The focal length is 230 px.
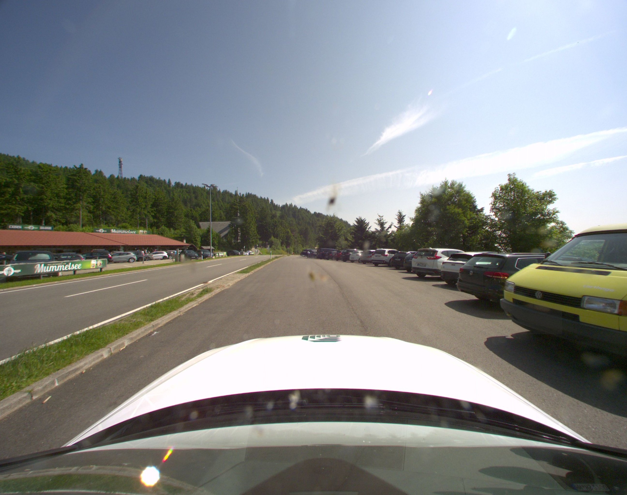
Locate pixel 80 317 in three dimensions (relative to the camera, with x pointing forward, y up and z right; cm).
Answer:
(517, -155, -522)

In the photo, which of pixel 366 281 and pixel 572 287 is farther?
pixel 366 281

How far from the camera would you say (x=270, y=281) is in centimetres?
1083

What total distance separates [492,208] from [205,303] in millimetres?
25530

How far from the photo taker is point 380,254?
21.8 meters

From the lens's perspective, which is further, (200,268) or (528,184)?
(528,184)

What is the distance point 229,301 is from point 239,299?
38 cm

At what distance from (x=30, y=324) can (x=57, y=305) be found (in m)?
1.92

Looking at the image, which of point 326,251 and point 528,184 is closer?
point 528,184

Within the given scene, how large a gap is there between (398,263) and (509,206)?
38.2 ft

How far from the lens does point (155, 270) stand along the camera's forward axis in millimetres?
17572

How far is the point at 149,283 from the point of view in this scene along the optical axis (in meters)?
10.4

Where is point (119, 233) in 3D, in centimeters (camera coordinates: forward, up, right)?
(5718, 312, -4827)

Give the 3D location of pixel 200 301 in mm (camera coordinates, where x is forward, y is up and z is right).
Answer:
(6513, -1520, -3262)

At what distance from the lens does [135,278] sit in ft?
41.0

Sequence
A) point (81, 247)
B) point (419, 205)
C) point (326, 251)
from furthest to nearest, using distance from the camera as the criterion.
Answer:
point (81, 247) > point (326, 251) > point (419, 205)

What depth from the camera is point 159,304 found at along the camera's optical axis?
222 inches

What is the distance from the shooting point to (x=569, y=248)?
407 cm

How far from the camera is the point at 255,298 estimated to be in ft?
23.4

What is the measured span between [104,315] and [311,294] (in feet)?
17.0

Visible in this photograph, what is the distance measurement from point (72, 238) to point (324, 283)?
206 ft

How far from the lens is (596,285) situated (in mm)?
2905

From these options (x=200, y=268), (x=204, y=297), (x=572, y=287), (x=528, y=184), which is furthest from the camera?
(x=528, y=184)
